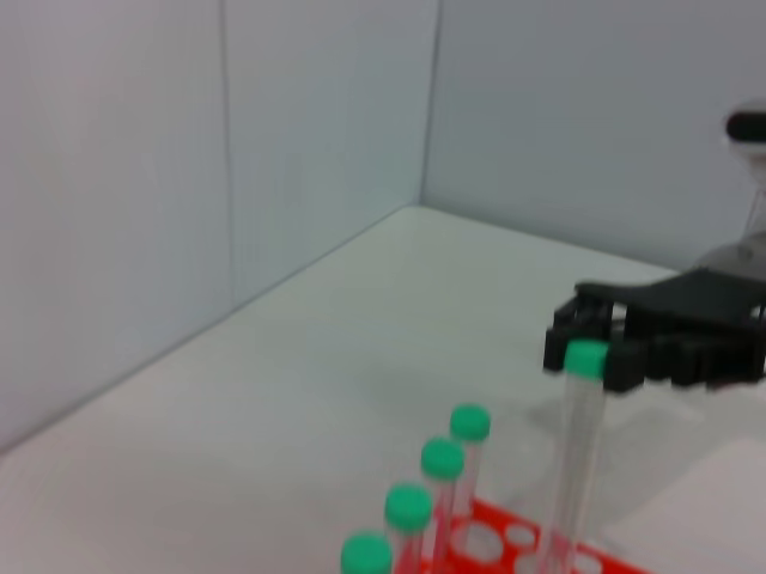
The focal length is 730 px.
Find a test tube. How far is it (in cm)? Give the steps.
Pixel: (408, 501)
Edge pixels: (387, 528), (425, 528)
Size in the image = 425 - 387 = 38 px
Real size ≈ 1.7 cm
Distance from the camera = focal length × real size / size in the image = 730 × 1.7 / 38 = 32.7 cm
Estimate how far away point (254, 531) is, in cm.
45.4
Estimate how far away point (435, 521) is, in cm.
37.0
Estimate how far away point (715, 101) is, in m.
0.764
